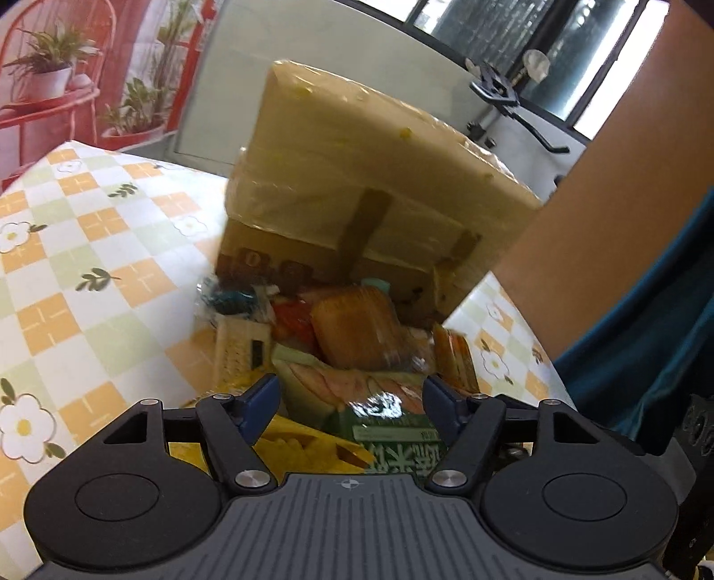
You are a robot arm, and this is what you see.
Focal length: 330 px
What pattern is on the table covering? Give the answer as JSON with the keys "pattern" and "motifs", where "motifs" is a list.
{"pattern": "checked", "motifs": ["white flowers", "green leaves"]}
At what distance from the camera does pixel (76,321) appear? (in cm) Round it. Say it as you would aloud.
twenty centimetres
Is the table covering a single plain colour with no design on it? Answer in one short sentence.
No, the table covering has a printed design in several colours.
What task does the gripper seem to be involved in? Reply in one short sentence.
It seems to be picking up or sorting packaged items that lie beside a cardboard box on a table.
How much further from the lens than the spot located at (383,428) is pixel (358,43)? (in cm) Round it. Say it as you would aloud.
one hundred two centimetres
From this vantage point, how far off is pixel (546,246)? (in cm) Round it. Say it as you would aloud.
sixty-two centimetres
